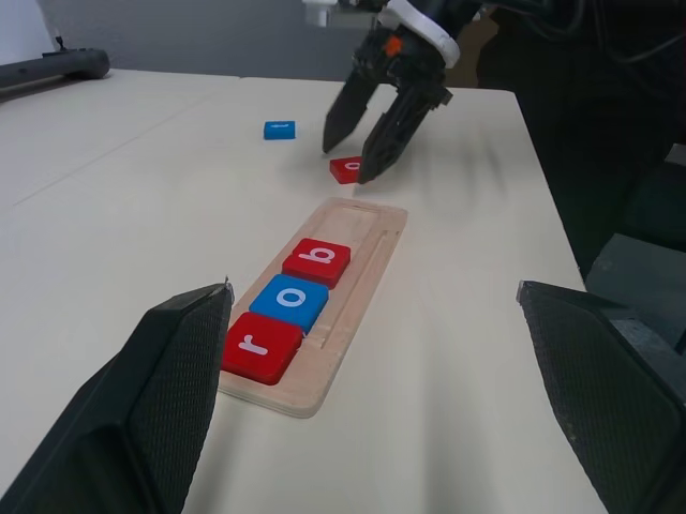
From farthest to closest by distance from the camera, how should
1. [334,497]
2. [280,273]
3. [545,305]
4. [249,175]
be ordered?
[249,175], [280,273], [334,497], [545,305]

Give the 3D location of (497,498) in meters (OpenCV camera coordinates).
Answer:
(0.054, 0.089, 0.154)

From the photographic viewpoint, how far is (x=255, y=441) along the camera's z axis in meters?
0.172

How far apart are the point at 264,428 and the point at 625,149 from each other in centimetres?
83.1

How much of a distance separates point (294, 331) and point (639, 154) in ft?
2.651

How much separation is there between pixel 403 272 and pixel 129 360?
0.216 metres

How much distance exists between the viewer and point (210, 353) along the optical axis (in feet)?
0.295

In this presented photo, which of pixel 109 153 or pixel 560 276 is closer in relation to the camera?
pixel 560 276

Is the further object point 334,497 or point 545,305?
point 334,497

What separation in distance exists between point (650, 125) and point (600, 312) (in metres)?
0.834

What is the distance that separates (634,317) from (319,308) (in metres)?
0.164

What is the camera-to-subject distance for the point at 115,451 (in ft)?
0.191

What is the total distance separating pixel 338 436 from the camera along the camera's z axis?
0.174 metres

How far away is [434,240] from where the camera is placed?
0.303m

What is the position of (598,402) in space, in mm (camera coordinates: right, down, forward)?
(43, 26, 74)

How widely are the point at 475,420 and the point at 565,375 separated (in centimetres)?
10.7

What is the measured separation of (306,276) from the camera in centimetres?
24.9

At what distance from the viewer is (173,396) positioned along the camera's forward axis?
7.0 cm

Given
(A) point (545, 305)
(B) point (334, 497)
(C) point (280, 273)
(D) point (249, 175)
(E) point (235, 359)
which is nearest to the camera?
(A) point (545, 305)

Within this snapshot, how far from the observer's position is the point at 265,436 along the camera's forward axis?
174 millimetres

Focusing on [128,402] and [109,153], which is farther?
[109,153]

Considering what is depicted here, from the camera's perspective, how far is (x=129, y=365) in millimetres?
66

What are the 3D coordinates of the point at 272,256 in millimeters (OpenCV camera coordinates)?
(-48, 4, 285)
